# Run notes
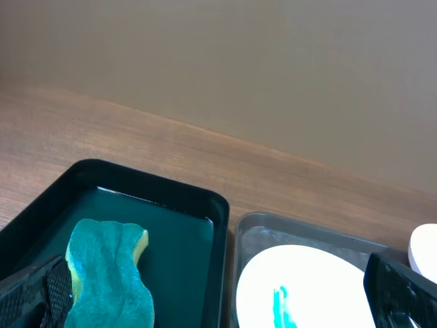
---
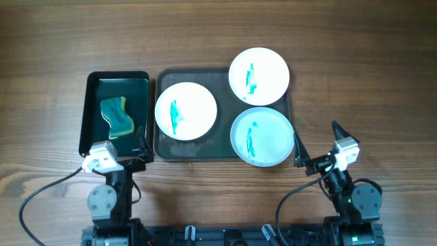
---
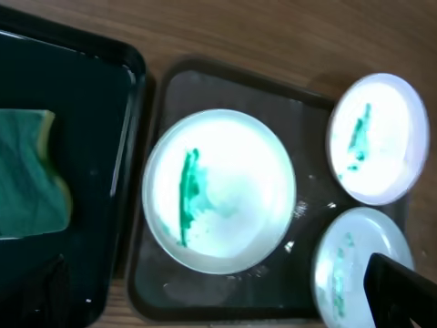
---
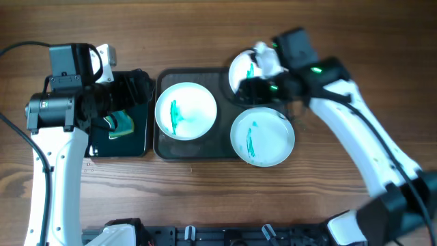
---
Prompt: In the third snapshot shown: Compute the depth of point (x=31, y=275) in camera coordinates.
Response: 77mm

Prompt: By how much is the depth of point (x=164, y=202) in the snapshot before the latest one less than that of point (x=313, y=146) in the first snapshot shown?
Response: 286mm

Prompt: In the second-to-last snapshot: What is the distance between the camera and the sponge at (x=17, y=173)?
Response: 252mm

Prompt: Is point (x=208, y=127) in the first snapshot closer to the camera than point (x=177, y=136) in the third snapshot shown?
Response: No

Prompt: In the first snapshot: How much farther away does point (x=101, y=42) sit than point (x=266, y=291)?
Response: 254mm

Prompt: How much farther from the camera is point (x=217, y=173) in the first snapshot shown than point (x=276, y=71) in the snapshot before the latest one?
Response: 90mm

